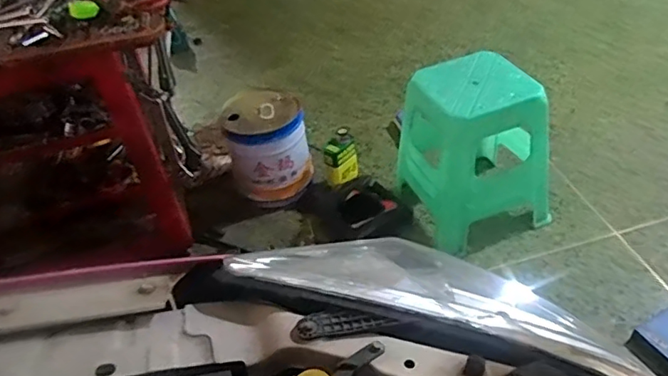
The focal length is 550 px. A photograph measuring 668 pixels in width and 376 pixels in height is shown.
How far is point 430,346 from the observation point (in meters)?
0.631

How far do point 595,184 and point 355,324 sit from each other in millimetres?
1417

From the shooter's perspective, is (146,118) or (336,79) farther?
(336,79)

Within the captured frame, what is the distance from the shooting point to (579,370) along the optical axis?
616 millimetres

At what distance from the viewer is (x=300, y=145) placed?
176.9cm

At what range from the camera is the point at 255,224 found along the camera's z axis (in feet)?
5.916

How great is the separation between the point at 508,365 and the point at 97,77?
1121 millimetres

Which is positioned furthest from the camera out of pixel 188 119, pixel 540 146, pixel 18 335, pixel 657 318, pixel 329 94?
pixel 188 119

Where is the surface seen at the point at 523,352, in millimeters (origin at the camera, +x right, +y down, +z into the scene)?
(215, 186, 628)

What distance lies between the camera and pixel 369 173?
6.351 ft

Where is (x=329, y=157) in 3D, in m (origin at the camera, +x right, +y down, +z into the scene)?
(-0.015, -0.097, 1.779)

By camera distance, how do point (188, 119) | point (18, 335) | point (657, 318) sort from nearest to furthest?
point (18, 335)
point (657, 318)
point (188, 119)

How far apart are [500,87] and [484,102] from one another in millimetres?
82

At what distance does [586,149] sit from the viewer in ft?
6.157

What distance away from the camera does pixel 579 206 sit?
67.35 inches

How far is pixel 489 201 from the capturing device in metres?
1.642

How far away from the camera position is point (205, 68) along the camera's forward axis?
258.9cm

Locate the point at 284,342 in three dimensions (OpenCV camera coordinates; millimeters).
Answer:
(-56, 176, 629)

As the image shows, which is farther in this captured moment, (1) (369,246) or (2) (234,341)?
(1) (369,246)

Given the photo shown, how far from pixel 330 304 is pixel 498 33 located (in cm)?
213.6

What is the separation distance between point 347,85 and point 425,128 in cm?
79.7

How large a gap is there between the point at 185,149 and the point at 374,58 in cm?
126.9

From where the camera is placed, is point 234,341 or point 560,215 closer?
point 234,341
